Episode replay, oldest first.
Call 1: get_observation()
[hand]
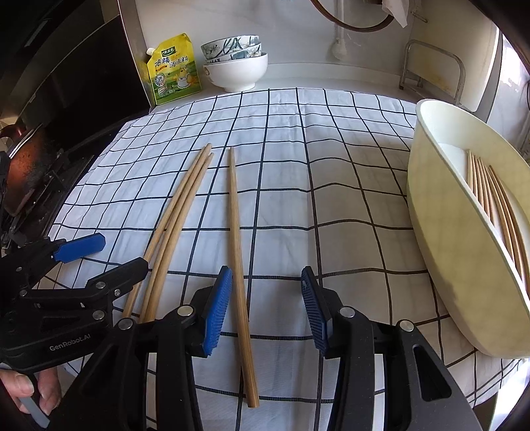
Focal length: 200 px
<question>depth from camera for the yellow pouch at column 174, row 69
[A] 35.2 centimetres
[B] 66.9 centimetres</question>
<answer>[A] 35.2 centimetres</answer>
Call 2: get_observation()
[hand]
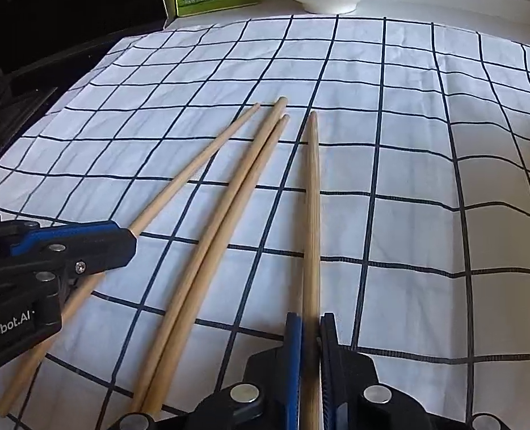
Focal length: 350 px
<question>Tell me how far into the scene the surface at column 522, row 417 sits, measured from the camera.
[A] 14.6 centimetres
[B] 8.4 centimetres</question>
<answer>[B] 8.4 centimetres</answer>
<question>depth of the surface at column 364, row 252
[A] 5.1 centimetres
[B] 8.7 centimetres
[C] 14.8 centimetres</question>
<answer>[C] 14.8 centimetres</answer>
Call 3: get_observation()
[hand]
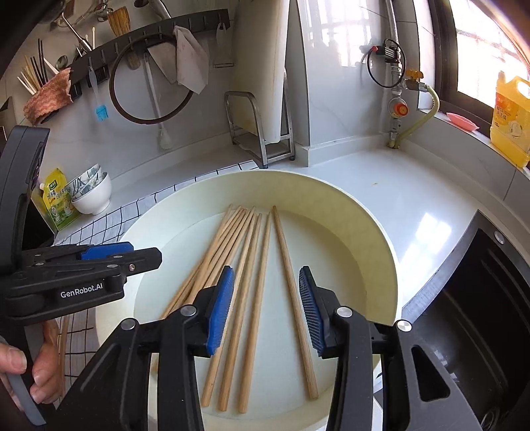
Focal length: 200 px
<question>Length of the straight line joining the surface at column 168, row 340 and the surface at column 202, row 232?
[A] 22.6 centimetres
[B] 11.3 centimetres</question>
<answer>[A] 22.6 centimetres</answer>
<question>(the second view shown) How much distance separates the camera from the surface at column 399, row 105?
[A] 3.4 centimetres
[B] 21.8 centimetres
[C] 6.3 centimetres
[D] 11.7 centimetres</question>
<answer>[B] 21.8 centimetres</answer>
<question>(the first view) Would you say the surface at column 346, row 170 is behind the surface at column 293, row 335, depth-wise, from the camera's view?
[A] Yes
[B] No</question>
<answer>[A] Yes</answer>
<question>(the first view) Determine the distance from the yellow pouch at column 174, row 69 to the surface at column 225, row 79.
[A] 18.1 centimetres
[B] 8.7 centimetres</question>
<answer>[A] 18.1 centimetres</answer>
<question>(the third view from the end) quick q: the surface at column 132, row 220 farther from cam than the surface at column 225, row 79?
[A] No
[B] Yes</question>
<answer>[A] No</answer>
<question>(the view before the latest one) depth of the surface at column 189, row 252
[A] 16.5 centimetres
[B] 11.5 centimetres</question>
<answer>[A] 16.5 centimetres</answer>
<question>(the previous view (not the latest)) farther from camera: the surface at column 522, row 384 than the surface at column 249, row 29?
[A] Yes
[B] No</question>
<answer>[B] No</answer>
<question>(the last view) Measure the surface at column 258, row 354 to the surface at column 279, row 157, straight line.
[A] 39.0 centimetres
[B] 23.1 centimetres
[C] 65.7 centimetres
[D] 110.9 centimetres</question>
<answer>[A] 39.0 centimetres</answer>
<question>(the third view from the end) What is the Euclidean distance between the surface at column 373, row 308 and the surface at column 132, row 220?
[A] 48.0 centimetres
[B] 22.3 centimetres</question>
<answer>[B] 22.3 centimetres</answer>
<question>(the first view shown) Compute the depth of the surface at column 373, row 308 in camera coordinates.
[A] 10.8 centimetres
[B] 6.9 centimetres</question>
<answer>[A] 10.8 centimetres</answer>
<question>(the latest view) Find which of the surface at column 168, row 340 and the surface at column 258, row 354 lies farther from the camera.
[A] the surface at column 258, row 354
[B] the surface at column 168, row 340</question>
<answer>[A] the surface at column 258, row 354</answer>
